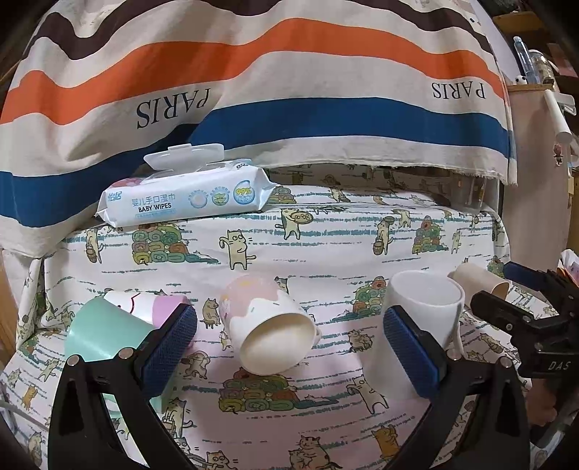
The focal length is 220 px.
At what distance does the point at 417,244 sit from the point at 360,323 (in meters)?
0.156

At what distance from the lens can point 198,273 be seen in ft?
0.843

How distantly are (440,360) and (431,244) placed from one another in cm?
32.9

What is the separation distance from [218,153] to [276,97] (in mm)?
116

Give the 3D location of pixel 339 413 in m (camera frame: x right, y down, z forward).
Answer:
(0.046, 0.155, 0.152)

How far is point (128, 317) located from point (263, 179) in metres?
0.199

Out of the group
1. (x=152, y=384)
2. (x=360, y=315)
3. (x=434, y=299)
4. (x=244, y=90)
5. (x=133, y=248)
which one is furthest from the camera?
(x=360, y=315)

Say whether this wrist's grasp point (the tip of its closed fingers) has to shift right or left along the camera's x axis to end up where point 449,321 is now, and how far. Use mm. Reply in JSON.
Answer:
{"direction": "right", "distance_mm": 126}

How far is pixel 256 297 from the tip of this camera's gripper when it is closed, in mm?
83

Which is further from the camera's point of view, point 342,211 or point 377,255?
point 377,255

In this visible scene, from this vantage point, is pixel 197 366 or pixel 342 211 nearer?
pixel 197 366

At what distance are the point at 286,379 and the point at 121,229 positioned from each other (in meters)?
0.256

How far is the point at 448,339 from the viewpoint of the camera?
13.7 cm

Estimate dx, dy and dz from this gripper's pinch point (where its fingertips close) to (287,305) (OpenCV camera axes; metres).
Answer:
(0.000, 0.024, 0.067)

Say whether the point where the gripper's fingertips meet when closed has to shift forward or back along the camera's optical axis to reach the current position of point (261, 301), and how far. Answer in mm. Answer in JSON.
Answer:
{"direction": "forward", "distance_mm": 69}

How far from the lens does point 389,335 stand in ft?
0.325

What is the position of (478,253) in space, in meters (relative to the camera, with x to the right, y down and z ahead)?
(0.436, 0.028, 0.368)

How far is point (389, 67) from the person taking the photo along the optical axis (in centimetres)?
24.8

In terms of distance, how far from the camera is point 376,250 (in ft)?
0.975

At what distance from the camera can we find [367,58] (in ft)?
0.798

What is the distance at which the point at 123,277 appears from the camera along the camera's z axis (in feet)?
0.753

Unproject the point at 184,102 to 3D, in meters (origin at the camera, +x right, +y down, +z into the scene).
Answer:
(-0.140, -0.187, 0.233)

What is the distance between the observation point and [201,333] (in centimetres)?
26.0

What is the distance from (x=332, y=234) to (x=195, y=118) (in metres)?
0.262

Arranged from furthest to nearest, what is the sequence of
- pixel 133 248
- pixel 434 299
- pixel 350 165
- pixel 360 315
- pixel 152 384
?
pixel 350 165, pixel 360 315, pixel 133 248, pixel 434 299, pixel 152 384

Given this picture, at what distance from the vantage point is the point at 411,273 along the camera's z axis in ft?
0.623

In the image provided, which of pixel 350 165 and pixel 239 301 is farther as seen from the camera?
pixel 350 165
